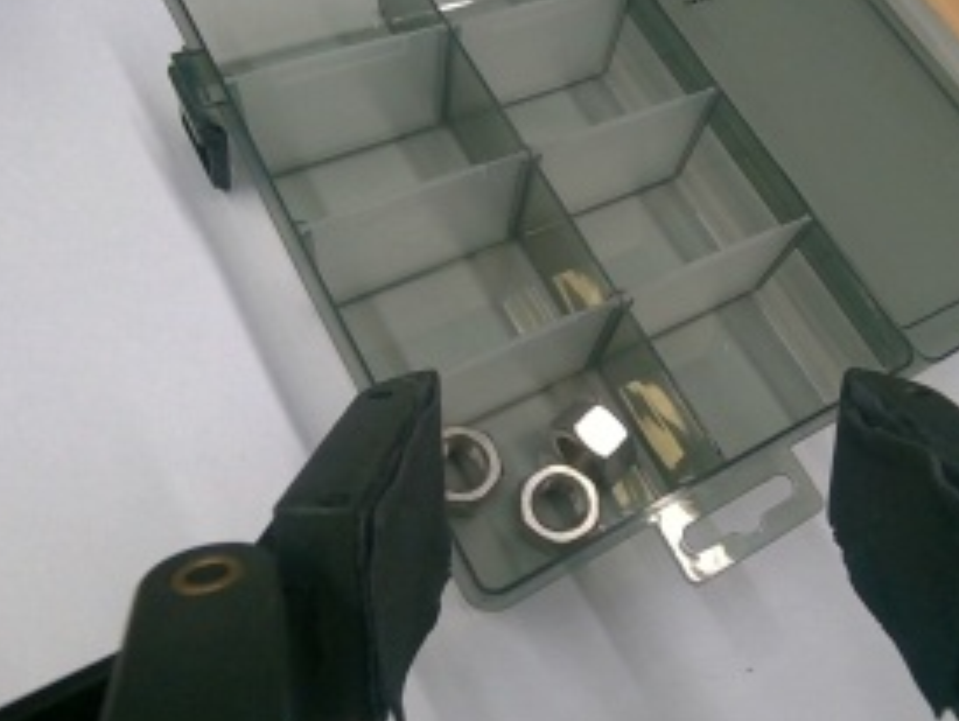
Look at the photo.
### If the frame stays fixed, which way must the picture move to put the grey compartment box at x=659, y=187 in the centre, left or right?
left

### After spinning the image half a turn, is the grey compartment box at x=659, y=187 on the left-hand side?
yes

